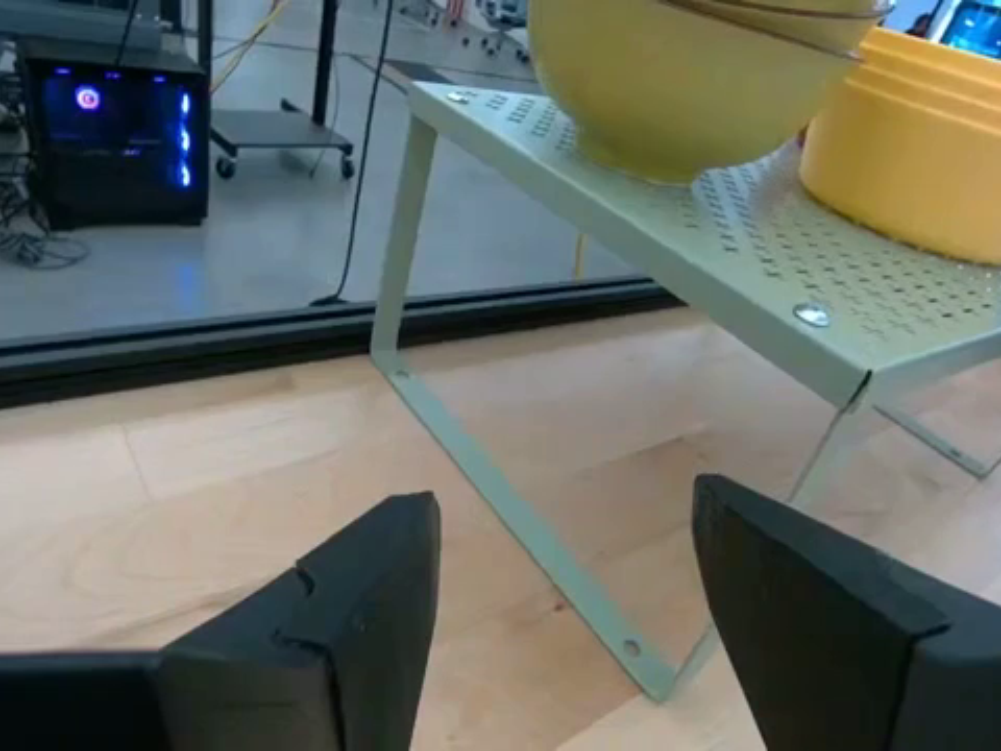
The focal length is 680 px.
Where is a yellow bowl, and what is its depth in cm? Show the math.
Position in the image: (962, 188)
Edge pixels: (939, 251), (977, 125)
Size in the image = √((977 - 939)² + (251 - 125)²) = 132 px
True size ≈ 4.7 cm
Depth = focal length · true size / size in the image = 680 · 4.7 / 132 = 24.2 cm
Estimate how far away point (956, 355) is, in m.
0.184
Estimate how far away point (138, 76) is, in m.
1.898
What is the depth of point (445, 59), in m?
4.420
